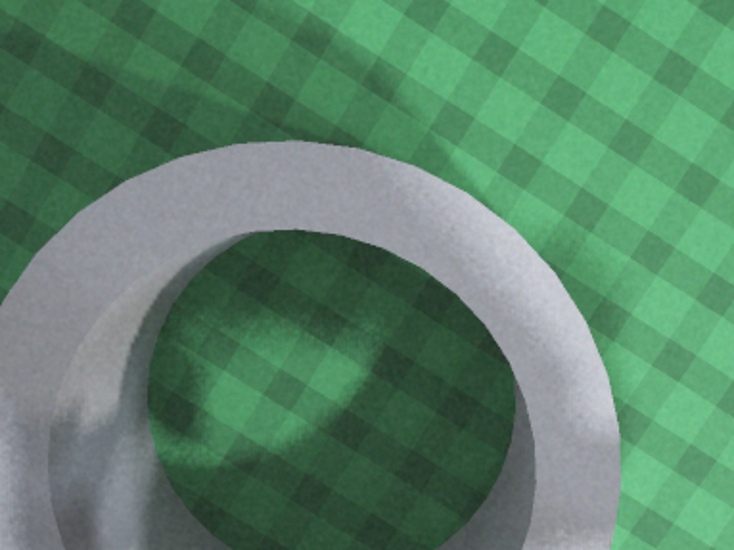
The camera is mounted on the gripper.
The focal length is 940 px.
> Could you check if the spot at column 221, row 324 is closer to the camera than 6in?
No
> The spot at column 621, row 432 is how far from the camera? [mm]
Approx. 190mm
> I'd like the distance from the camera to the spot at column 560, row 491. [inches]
Approx. 5.7in
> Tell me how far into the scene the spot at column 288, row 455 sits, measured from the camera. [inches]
Approx. 7.7in
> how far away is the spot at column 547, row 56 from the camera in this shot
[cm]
Approx. 18.4cm
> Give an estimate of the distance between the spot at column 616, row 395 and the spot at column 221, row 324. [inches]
Approx. 3.2in
